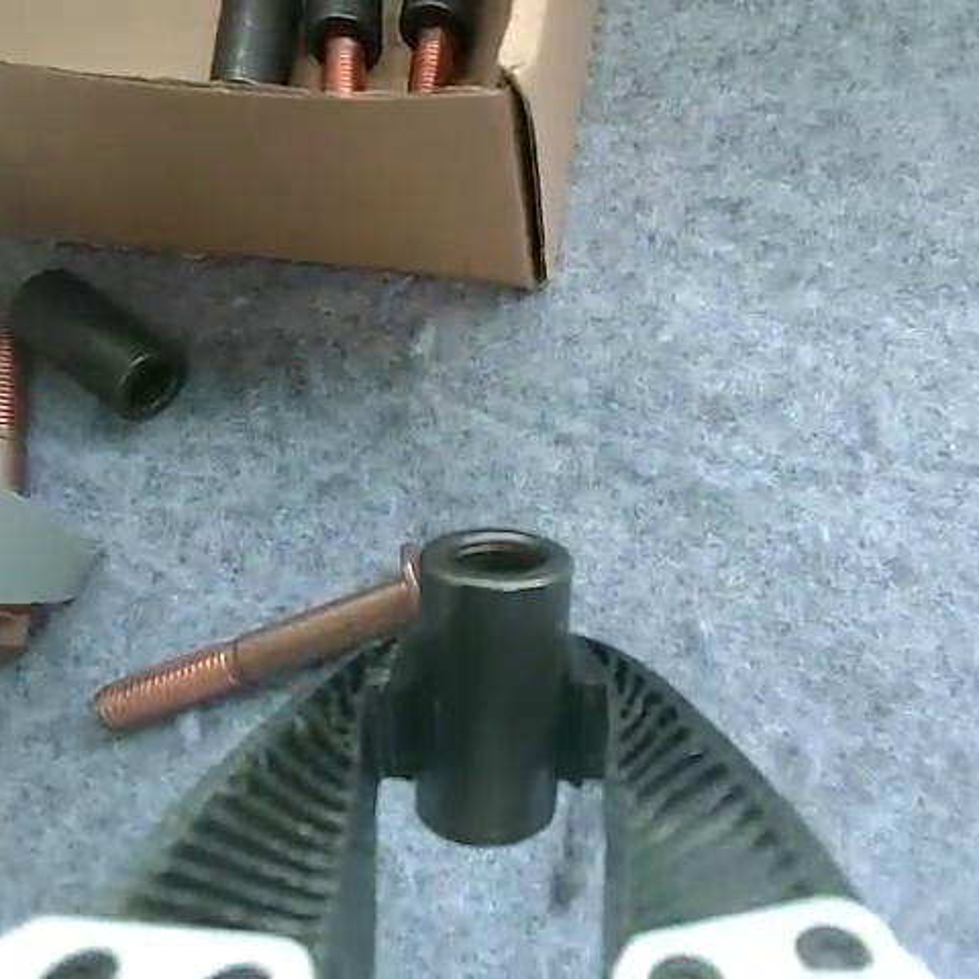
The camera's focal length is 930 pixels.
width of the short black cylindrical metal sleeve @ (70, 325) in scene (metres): 0.017
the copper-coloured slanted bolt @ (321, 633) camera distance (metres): 0.179
